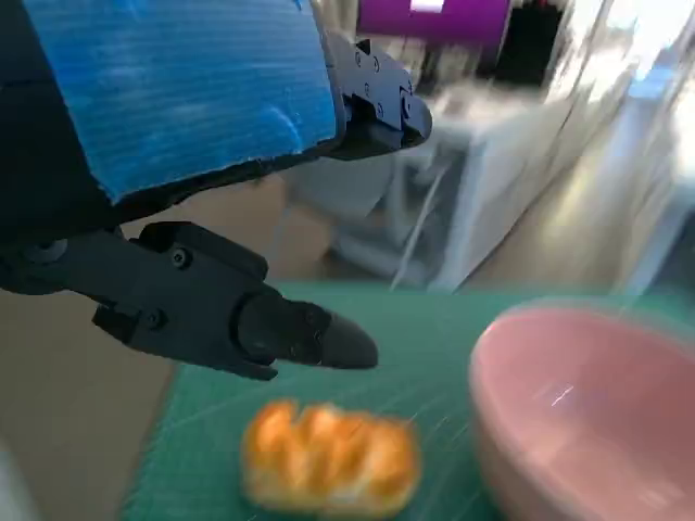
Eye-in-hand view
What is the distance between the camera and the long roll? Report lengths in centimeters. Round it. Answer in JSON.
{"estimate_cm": 25}
